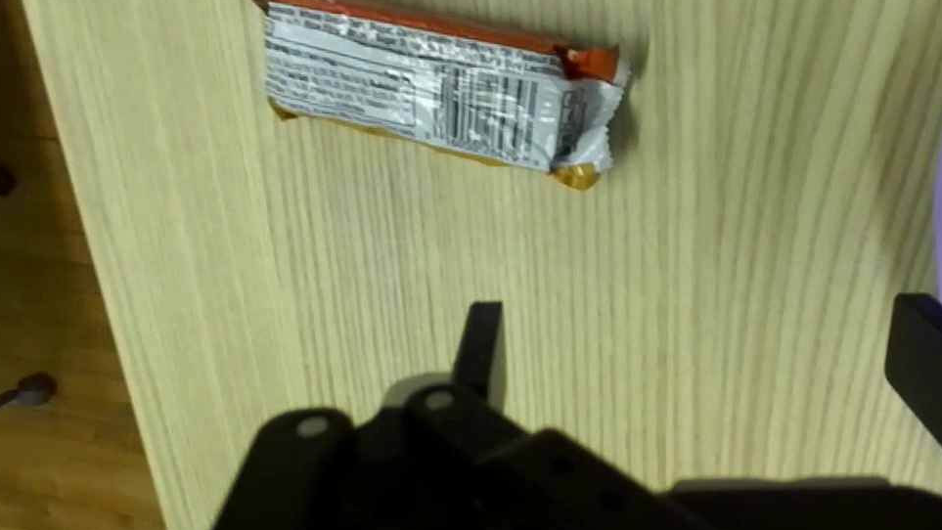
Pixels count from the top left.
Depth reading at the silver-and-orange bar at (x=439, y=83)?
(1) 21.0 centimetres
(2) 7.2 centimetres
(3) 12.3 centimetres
(1)
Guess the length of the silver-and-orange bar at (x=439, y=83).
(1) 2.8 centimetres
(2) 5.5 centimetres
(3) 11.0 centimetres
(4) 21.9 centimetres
(3)
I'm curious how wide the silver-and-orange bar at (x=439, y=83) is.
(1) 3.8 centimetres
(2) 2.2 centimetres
(1)
